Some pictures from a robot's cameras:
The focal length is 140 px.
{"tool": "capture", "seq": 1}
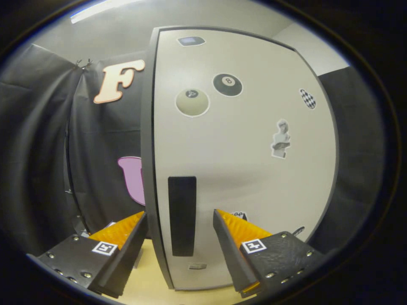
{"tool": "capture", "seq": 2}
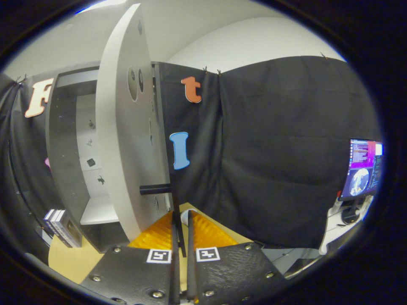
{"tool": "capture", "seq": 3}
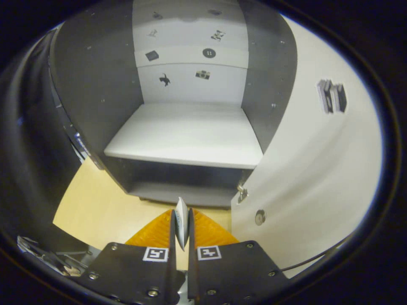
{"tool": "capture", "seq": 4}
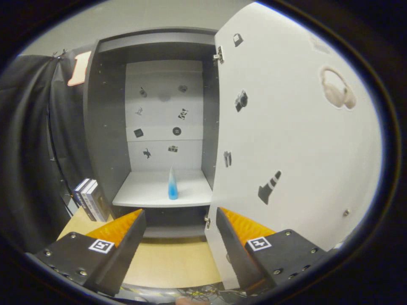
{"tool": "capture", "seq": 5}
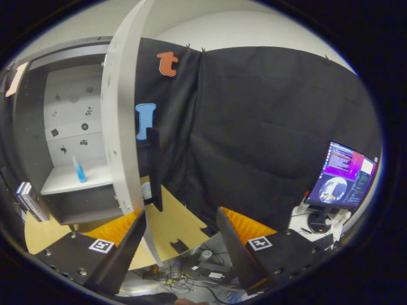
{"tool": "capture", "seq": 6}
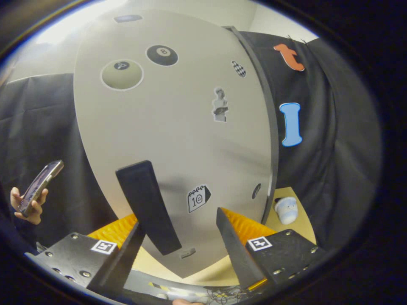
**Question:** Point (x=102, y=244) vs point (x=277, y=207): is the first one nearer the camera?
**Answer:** yes

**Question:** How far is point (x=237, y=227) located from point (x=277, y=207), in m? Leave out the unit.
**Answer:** 0.754

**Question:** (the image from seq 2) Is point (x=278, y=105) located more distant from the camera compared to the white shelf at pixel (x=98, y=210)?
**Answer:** yes

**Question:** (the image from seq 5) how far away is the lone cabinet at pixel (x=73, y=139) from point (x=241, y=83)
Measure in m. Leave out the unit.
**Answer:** 1.134

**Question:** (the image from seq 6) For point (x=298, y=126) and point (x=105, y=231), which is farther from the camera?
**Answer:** point (x=298, y=126)

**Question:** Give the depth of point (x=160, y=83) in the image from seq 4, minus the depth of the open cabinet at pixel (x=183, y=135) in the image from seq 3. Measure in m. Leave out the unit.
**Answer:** 0.218

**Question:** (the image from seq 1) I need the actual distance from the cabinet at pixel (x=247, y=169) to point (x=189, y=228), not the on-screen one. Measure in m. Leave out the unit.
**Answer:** 0.119

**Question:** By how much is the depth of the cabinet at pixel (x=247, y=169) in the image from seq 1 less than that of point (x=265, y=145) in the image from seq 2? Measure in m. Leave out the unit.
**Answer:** 0.798

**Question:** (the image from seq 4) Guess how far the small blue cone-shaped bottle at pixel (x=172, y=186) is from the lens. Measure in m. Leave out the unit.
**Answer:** 0.421

